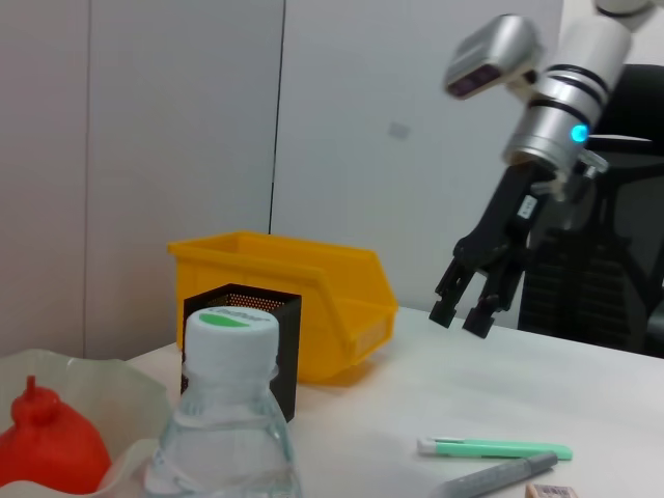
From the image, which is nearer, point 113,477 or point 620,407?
point 113,477

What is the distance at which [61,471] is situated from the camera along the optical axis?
14.37 inches

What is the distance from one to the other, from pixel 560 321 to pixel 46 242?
1.448m

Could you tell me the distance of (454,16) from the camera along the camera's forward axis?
0.867 metres

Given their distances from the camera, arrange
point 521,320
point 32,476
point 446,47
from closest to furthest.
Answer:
1. point 32,476
2. point 446,47
3. point 521,320

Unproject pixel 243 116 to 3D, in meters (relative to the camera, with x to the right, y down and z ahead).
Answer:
(-0.113, -0.188, 0.878)

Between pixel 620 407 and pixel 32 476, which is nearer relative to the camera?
pixel 32 476

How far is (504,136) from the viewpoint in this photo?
876mm

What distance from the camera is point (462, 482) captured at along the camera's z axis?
0.438m

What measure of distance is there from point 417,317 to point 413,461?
40.9 cm

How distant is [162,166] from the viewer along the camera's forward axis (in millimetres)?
732

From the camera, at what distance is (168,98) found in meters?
0.726

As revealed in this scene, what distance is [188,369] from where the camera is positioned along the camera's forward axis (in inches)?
8.37

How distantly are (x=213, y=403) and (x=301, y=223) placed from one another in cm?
78.3

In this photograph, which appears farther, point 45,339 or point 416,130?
point 416,130

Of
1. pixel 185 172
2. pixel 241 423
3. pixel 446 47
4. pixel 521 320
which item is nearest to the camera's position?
pixel 241 423

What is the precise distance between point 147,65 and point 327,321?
1.124ft

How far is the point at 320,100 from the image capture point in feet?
3.096

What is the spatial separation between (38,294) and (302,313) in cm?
24.8

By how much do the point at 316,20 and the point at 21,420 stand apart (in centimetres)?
72.3

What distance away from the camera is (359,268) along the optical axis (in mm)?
702

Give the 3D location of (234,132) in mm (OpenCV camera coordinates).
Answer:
(-123, -163, 864)

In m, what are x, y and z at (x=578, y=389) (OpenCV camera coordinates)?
(0.264, 0.144, 0.664)
